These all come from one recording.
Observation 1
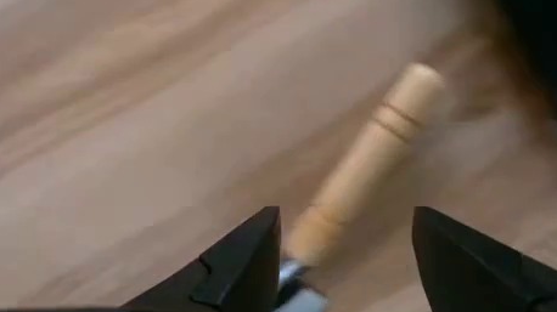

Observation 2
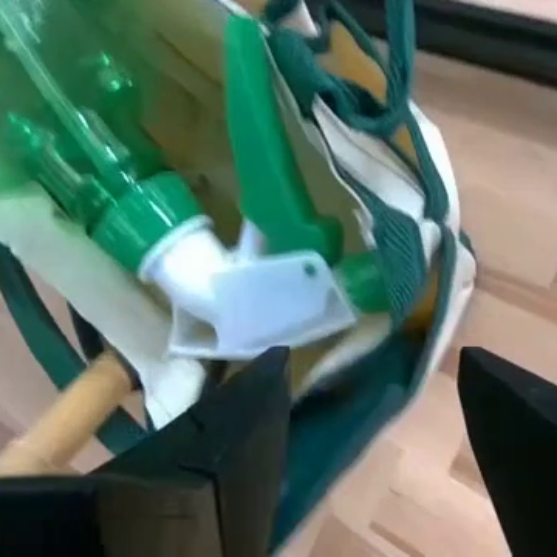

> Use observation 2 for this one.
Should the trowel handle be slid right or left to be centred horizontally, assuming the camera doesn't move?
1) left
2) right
2
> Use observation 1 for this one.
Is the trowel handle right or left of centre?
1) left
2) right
2
